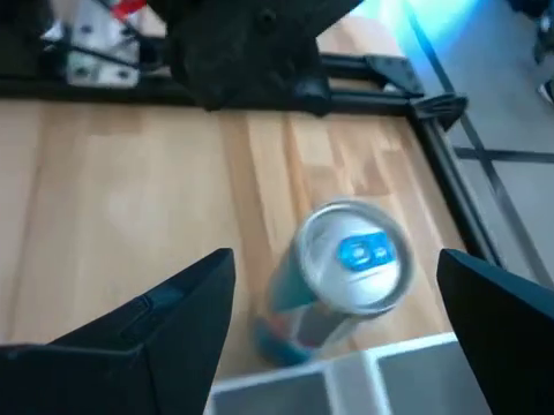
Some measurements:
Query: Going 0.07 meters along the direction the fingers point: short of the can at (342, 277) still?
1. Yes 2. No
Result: 2.
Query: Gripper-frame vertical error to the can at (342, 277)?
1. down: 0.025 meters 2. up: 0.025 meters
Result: 1.
